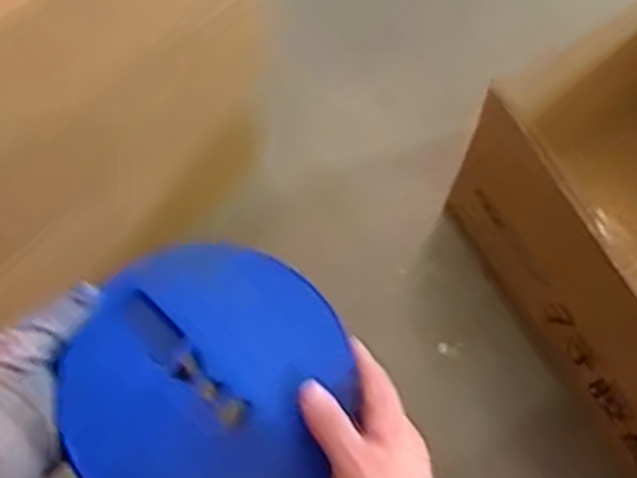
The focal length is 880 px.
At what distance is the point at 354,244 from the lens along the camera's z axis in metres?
1.51

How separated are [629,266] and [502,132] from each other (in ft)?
1.23

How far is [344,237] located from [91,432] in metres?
1.03

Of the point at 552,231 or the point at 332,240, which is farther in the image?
the point at 332,240

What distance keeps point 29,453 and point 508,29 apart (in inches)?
69.84

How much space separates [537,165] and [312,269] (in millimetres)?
412

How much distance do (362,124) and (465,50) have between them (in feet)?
0.94

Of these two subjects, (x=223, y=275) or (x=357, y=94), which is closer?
(x=223, y=275)

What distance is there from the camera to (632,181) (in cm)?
173.5

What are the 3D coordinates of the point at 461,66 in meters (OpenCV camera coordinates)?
(0.329, -0.398, 2.069)

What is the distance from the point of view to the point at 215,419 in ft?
1.72

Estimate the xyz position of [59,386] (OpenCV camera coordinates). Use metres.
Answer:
(-0.147, 0.084, 0.495)

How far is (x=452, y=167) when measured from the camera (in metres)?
1.46

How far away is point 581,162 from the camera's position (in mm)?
1637

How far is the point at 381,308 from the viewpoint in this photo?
1.52 meters

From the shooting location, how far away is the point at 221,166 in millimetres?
1417

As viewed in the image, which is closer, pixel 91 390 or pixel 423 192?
pixel 91 390

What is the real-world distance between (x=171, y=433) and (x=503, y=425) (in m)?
1.02

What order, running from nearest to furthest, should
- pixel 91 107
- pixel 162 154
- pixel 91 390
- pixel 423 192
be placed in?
pixel 91 390
pixel 91 107
pixel 162 154
pixel 423 192

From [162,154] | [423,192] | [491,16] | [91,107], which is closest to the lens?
[91,107]

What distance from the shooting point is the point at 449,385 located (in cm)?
148.4

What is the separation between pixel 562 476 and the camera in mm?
1405

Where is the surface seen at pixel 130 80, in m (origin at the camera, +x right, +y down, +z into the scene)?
(-0.228, -0.192, 1.068)
